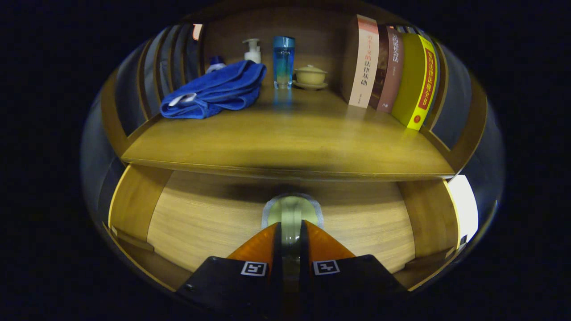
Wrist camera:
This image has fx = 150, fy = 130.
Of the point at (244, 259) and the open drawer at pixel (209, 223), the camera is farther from the open drawer at pixel (209, 223).
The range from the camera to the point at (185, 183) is 9.1 inches.
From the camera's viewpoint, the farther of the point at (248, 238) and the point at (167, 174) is the point at (167, 174).
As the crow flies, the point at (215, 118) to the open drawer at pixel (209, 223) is 7.3 inches.
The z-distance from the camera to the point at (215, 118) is 7.5 inches.
